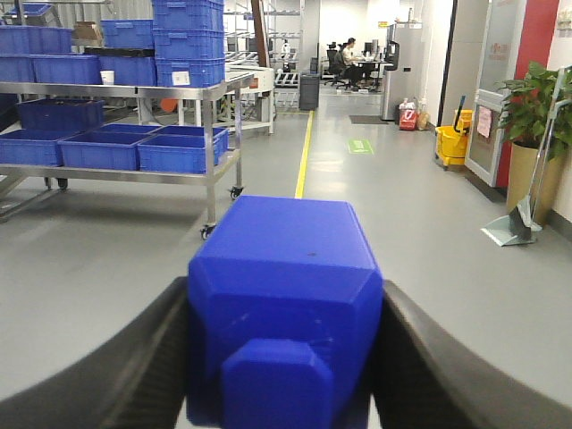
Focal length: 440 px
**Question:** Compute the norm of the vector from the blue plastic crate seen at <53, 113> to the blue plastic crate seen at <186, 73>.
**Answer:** Approximately 98.2 cm.

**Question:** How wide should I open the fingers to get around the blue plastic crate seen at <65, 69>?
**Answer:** Approximately 15.5 cm.

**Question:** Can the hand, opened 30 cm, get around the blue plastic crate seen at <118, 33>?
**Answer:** Yes.

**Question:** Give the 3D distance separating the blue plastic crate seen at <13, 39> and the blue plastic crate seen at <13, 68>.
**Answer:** Approximately 15.9 cm.

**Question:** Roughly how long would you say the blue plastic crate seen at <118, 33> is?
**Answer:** Approximately 26.1 cm.

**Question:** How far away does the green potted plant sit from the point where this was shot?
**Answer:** Approximately 272.5 cm.

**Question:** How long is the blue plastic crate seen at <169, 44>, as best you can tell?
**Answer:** Approximately 38.3 cm.

